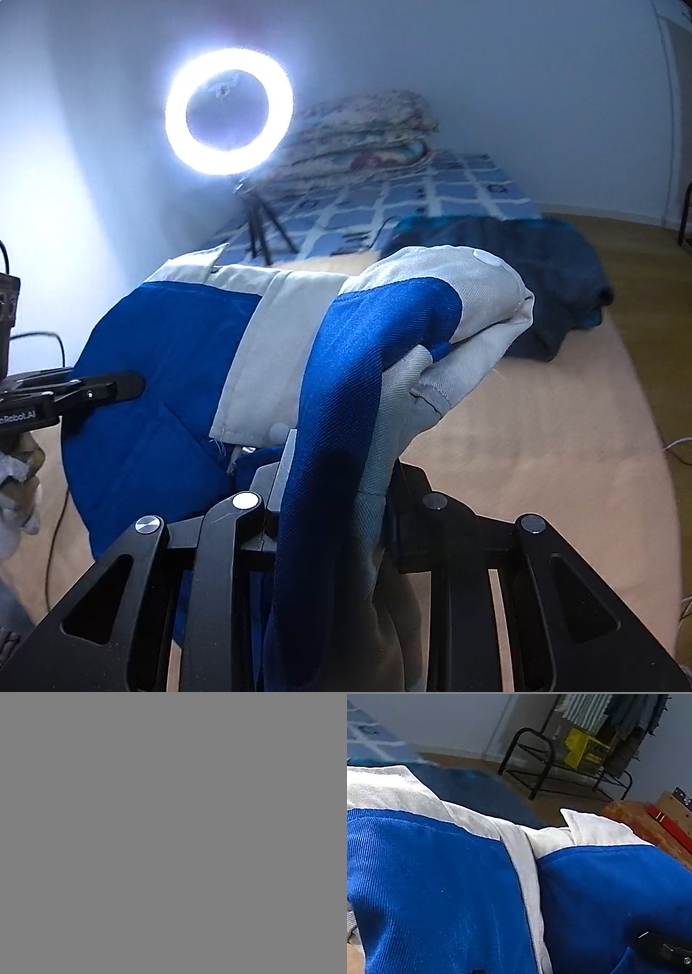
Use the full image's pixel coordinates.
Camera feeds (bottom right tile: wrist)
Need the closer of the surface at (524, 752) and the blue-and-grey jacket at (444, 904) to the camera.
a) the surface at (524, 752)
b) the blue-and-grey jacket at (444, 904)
b)
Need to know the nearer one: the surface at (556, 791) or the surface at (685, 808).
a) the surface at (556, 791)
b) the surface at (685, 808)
b)
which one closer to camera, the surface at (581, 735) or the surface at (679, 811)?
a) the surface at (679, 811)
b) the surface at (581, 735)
a)
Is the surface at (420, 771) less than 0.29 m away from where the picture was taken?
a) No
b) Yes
a)
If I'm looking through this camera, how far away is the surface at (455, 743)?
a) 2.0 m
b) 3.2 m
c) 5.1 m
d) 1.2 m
a)
